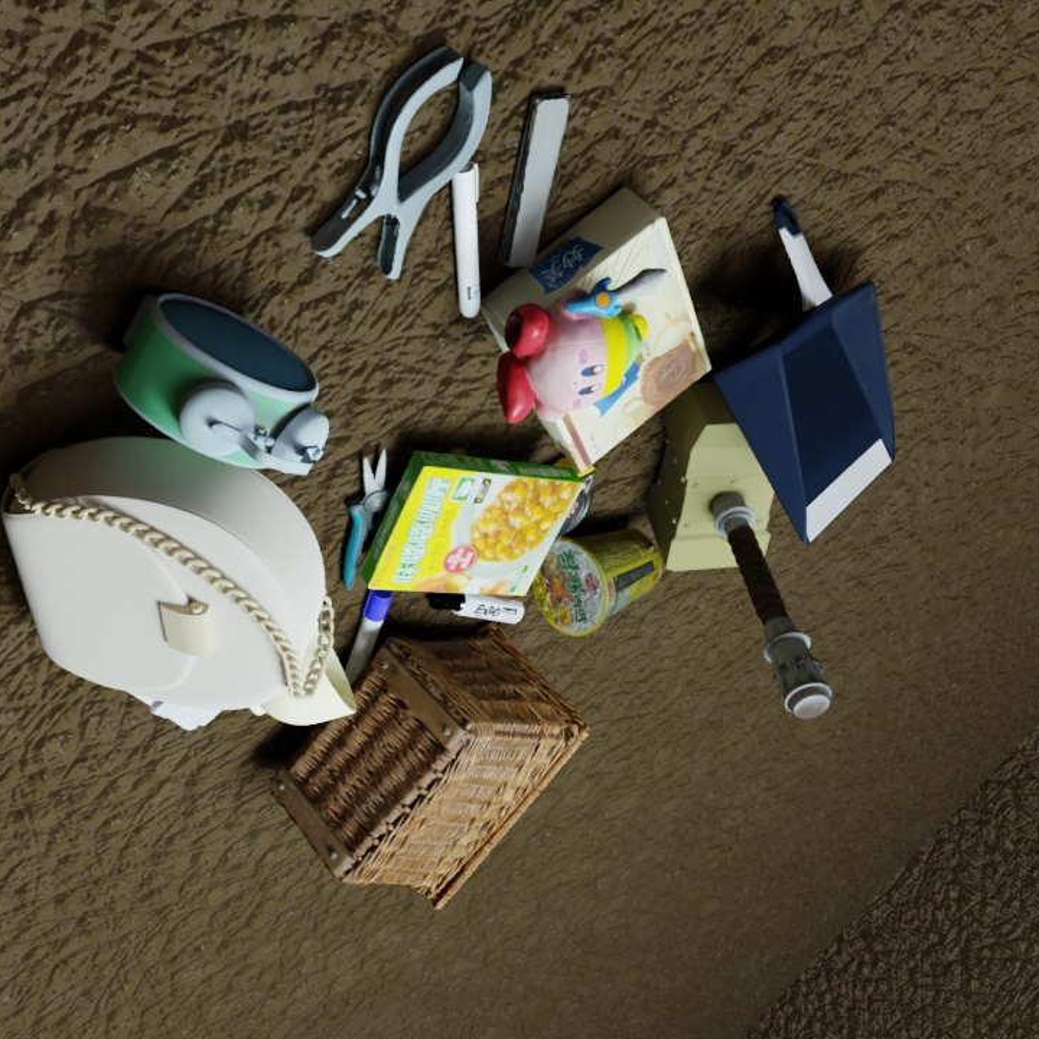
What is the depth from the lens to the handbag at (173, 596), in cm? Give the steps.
Edges: (18, 578), (326, 578)
Physical span across the view ≈ 21.5 cm
Apparent span = 326 − 18 = 308 px
Focal length ≈ 1320 px
Depth = focal length × physical span ÷ apparent span = 1320 × 21.5 ÷ 308 = 92.1 cm
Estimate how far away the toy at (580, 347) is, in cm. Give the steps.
Edges: (505, 419), (664, 270)
Physical span across the view ≈ 16.6 cm
Apparent span = √((664 − 505)² + (419 − 270)²) = 218 px
Depth = focal length × physical span ÷ apparent span = 1320 × 16.6 ÷ 218 = 100.5 cm
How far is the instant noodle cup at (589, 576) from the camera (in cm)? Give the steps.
Edges: (540, 613), (645, 535)
Physical span across the view ≈ 13.0 cm
Apparent span = √((645 − 540)² + (613 − 535)²) = 131 px
Depth = focal length × physical span ÷ apparent span = 1320 × 13.0 ÷ 131 = 131.0 cm
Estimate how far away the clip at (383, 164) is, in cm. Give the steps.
Edges: (442, 47), (335, 254)
Physical span across the view ≈ 15.7 cm
Apparent span = √((442 − 335)² + (254 − 47)²) = 233 px
Depth = focal length × physical span ÷ apparent span = 1320 × 15.7 ÷ 233 = 88.9 cm
